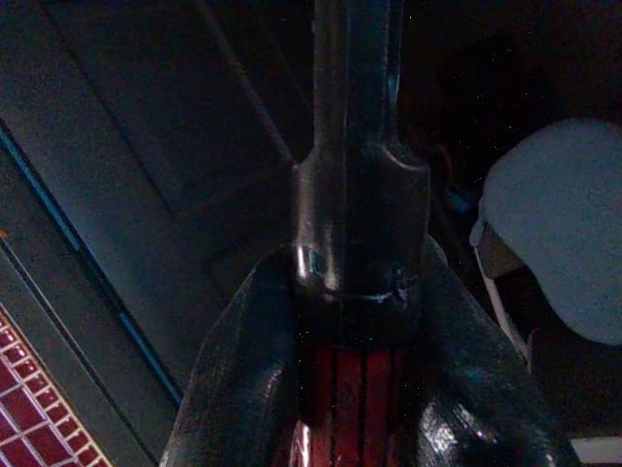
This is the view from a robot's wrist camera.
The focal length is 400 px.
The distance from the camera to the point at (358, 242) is 60 millimeters.
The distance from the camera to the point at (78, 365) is 466 millimeters.
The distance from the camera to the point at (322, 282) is 63 millimeters.
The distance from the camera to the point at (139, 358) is 504 millimeters.
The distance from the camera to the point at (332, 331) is 64 millimeters.
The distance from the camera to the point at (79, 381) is 461 millimeters.
